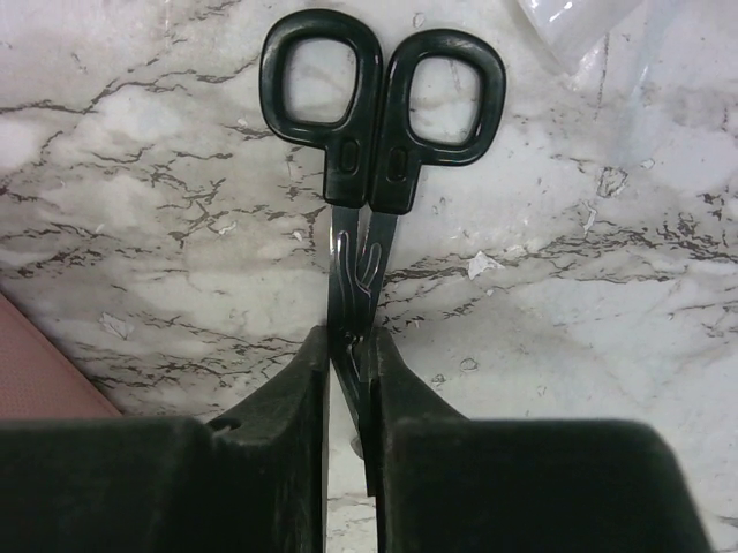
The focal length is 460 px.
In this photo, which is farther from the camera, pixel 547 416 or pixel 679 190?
pixel 547 416

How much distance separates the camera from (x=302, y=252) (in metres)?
0.139

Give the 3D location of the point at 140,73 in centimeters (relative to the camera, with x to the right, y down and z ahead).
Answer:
(-6.1, -5.4, 11.8)

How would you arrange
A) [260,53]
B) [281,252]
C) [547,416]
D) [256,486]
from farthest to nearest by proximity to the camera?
[547,416]
[281,252]
[260,53]
[256,486]

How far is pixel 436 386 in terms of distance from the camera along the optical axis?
0.524ft

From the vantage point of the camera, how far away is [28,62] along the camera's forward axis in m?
0.118

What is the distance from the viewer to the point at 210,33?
114 millimetres

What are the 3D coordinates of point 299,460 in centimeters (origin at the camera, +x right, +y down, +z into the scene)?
(-1.2, 3.0, 7.5)

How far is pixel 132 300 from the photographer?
14.8cm

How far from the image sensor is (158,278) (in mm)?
144

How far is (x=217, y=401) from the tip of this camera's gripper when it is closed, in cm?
5.9

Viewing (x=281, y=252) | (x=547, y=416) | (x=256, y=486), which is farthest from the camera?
(x=547, y=416)

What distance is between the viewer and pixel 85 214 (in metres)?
0.136

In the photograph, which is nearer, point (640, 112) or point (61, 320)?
point (640, 112)

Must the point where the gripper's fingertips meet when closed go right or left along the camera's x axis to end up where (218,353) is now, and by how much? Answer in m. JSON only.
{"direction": "left", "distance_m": 0.046}

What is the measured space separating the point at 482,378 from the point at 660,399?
0.212 feet

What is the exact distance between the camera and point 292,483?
6.7 centimetres

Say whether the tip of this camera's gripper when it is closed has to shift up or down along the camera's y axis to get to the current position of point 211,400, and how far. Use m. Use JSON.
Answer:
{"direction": "down", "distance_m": 0.026}

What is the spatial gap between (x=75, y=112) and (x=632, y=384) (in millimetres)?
194

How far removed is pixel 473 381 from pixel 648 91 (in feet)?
0.332

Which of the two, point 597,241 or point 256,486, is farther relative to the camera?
point 597,241

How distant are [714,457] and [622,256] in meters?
0.099

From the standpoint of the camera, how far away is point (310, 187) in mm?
130

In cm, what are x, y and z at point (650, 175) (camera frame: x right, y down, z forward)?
(7.8, -2.9, 12.6)

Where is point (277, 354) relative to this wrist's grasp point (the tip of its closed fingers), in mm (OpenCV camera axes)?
(-25, 8, 7)

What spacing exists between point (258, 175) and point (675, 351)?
0.479 feet

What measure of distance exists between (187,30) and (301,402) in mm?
96
